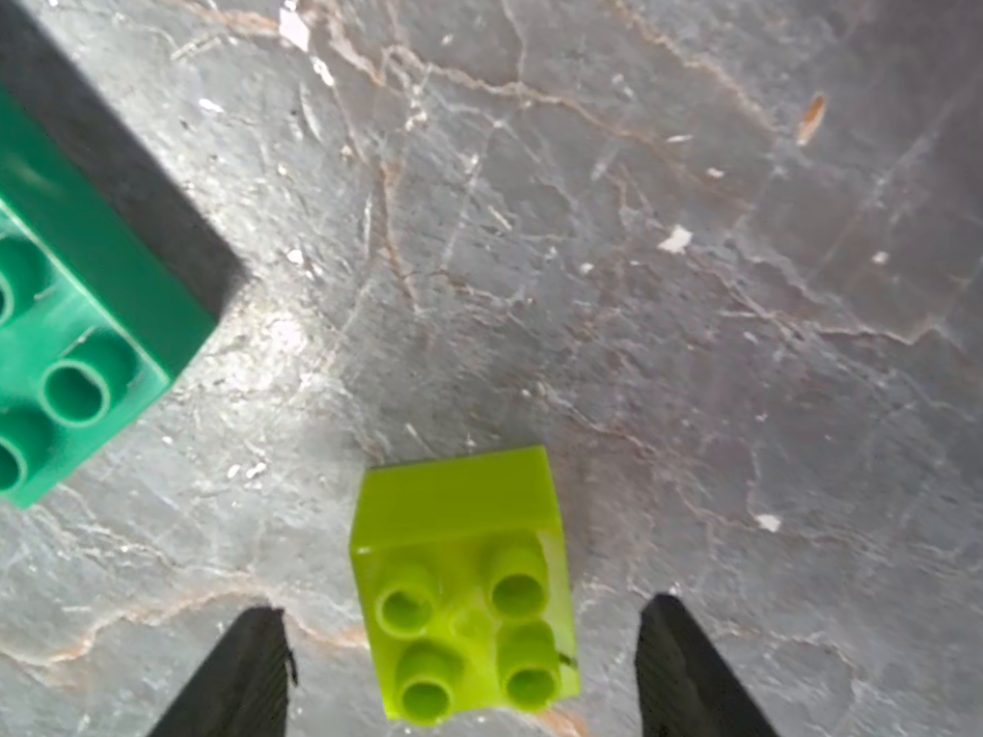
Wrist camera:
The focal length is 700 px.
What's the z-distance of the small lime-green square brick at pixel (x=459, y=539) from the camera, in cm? ~10.0 cm
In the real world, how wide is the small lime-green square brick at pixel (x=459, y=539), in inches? ~1.2 in
